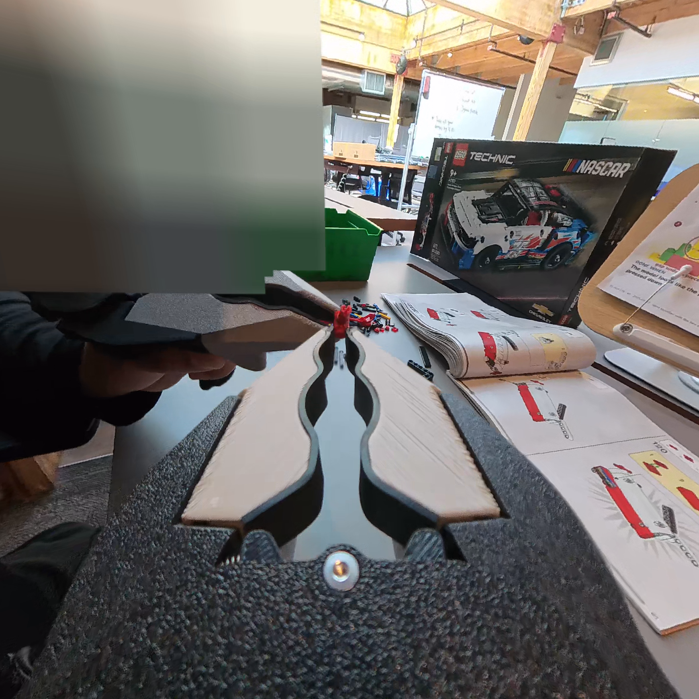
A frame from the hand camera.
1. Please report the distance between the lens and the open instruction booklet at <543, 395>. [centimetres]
around 37.4cm
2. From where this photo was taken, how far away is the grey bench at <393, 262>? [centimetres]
around 81.0cm
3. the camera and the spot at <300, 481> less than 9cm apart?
yes
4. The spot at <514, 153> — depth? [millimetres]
around 598mm
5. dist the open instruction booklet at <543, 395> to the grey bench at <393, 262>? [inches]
around 20.6in
